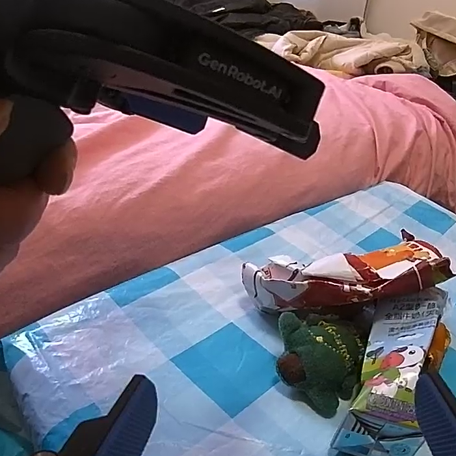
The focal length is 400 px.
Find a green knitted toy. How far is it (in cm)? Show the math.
Pixel: (319, 361)
Opposite edges: (312, 408), (323, 316)
Size in the image = √((323 − 312)² + (408 − 316)²) = 93 px
True size ≈ 5.8 cm
Depth = focal length × true size / size in the image = 400 × 5.8 / 93 = 24.9 cm
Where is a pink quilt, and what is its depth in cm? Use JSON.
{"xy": [153, 193], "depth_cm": 32.8}
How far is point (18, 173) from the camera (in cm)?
10.2
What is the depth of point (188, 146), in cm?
39.2
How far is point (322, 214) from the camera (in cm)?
41.8
